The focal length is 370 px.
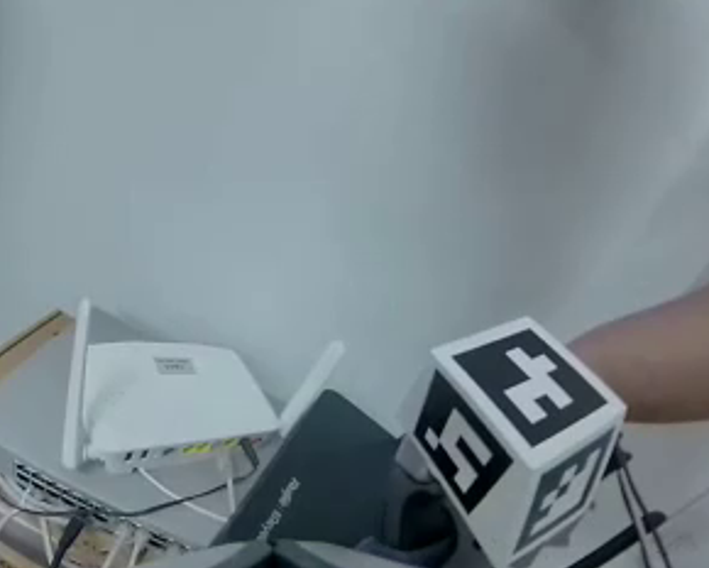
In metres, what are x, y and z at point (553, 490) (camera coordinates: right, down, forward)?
(0.081, 0.076, 0.126)

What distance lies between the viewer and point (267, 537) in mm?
203

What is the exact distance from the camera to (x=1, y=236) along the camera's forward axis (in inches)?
15.30

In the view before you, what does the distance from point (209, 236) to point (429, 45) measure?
29.2 cm

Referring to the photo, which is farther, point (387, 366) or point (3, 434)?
point (387, 366)

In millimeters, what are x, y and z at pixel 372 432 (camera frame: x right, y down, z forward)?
(25, 162, 390)

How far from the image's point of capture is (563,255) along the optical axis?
390 millimetres

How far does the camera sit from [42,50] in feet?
1.019

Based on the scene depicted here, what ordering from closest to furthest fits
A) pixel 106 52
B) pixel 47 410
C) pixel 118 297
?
1. pixel 47 410
2. pixel 106 52
3. pixel 118 297

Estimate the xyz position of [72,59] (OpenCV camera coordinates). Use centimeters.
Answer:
(-29.4, -27.1, 31.9)

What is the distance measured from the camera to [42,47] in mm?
310

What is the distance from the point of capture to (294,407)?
0.343 metres

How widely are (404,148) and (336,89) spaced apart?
0.277 feet

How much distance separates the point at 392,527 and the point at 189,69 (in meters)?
0.449

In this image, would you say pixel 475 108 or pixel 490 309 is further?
pixel 490 309

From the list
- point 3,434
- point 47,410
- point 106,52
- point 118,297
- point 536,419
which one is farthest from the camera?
point 118,297

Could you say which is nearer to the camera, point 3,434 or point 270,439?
point 3,434

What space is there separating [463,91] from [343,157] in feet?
0.421

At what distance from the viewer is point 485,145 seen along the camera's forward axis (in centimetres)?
35.9

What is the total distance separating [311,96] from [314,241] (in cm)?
14.3

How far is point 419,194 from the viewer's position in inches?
14.82

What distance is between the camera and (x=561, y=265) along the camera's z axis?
393 millimetres

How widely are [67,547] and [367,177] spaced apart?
0.413 metres
